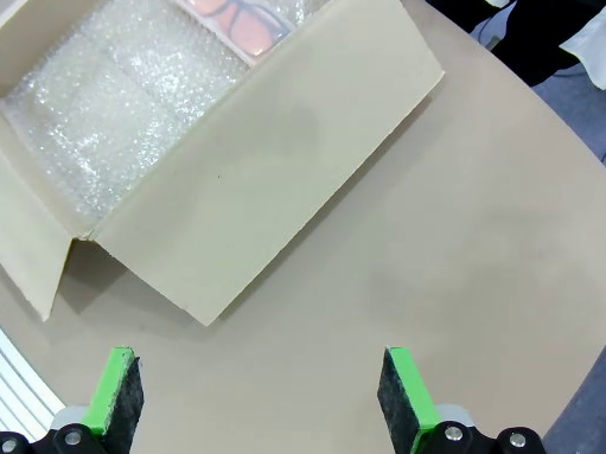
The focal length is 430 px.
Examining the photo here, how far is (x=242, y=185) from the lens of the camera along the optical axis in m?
0.341

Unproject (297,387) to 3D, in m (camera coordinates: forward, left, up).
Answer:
(0.381, 0.005, -0.149)

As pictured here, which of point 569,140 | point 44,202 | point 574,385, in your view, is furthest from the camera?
point 569,140

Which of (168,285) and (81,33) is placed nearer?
(168,285)

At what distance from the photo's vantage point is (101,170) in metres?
0.393

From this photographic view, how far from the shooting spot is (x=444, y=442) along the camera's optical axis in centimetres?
8.7

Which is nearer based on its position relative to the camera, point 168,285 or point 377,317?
point 168,285

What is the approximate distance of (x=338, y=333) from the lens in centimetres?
38.9

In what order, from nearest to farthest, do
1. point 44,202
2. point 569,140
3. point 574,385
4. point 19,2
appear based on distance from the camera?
point 44,202, point 19,2, point 574,385, point 569,140

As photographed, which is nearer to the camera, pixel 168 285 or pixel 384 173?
pixel 168 285

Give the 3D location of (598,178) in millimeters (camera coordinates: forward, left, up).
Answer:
(421, -350, 62)

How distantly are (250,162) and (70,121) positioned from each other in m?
0.223

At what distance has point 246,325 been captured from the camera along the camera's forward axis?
0.388 m

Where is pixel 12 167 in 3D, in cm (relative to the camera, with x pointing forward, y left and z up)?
(29.5, 23.9, 5.2)

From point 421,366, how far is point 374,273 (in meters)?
0.102

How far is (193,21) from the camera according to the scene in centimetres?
42.2

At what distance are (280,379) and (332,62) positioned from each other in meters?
0.289

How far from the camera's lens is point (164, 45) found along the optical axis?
0.418 m

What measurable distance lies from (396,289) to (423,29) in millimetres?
293

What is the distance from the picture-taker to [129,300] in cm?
38.8

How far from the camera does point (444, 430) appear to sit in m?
0.091

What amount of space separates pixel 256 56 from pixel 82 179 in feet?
0.695

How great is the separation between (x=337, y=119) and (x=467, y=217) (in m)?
0.165
